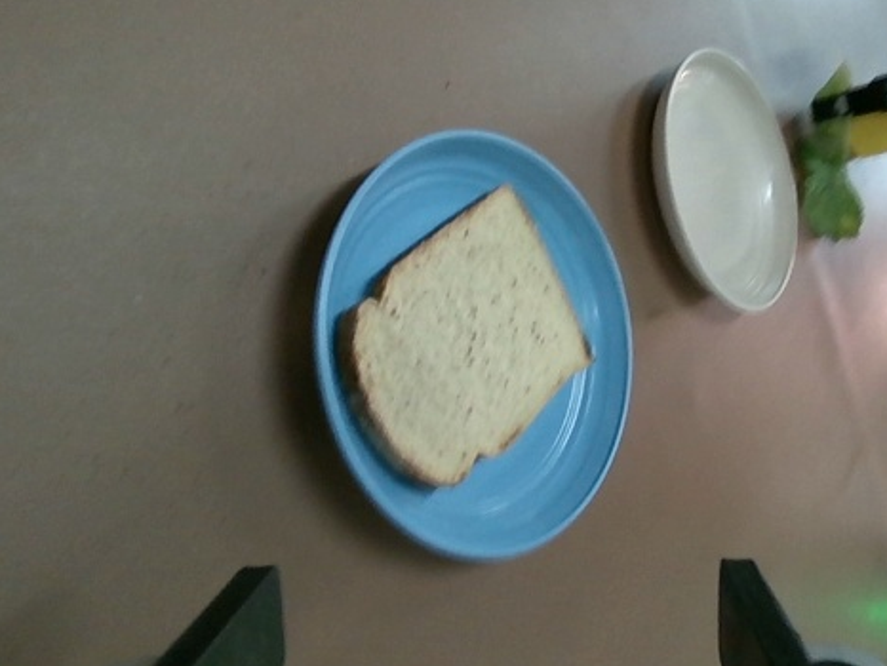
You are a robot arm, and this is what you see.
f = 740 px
How far is the bread slice from the end of the gripper fingers (cm)? No need to be exact.
=> The fingertips are 18 cm from the bread slice.
Is the blue plate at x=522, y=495 less than 10 cm from the gripper's fingertips? True or false?
=> false
